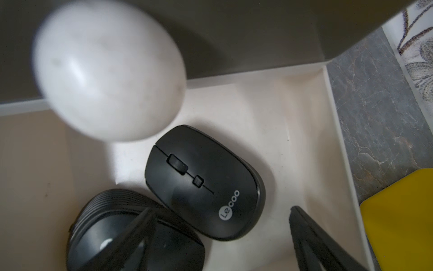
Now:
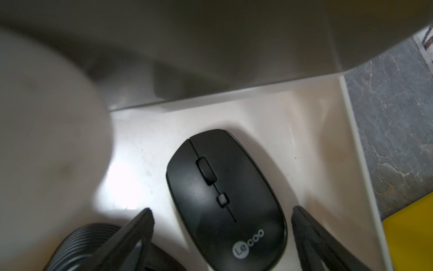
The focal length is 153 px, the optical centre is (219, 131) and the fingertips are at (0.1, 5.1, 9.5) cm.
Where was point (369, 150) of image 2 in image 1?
[350, 141]
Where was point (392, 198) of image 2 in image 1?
[370, 183]
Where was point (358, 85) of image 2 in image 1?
[342, 84]
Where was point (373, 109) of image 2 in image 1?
[355, 105]
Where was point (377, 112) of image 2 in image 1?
[358, 107]
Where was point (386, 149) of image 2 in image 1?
[365, 140]
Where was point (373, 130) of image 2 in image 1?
[354, 124]
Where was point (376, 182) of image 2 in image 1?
[357, 169]
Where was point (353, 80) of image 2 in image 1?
[338, 79]
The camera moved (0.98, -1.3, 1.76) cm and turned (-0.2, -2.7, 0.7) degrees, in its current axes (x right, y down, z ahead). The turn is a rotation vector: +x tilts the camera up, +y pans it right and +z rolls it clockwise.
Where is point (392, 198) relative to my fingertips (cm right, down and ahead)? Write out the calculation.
In image 1: (370, 183)
Lens distortion: small
With the camera's turn undone = (370, 183) rotated by (0.2, 2.7, -0.7) degrees = (385, 183)
Parallax in y = 183 − 198 = -15 px
Pixels from centre = 183 − 131 = 52 px
Depth = (focal length × move down − pixels from centre × move ahead) ÷ parallax = (153 × (-1.3) − 52 × 1.76) ÷ (-15) = (-198.9 − 91.52) ÷ (-15) = -290.42 ÷ (-15) = 19.4 cm
Right of the camera ≈ 22.0 cm
Down from the camera ≈ 8.0 cm
From the fingertips = (right, down, depth) − fingertips = (22.0, 8.0, 19.4) − (0.1, 5.1, 9.5) = (21.9, 2.9, 9.9) cm
Would closing now pinch that exact spot? no
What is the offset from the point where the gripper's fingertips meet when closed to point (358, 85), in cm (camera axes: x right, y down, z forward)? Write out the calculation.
In image 1: (342, 84)
Lens distortion: small
With the camera's turn undone = (342, 84) rotated by (0.2, 2.7, -0.7) degrees = (354, 80)
Parallax in y = 80 − 85 = -5 px, too small to triangulate
Depth ≈ 21.9 cm
Right of the camera ≈ 20.0 cm
Down from the camera ≈ -6.1 cm
From the fingertips = (right, down, depth) − fingertips = (20.0, -6.1, 21.9) − (0.1, 5.1, 9.5) = (19.9, -11.2, 12.4) cm
Would closing now pinch that exact spot? no
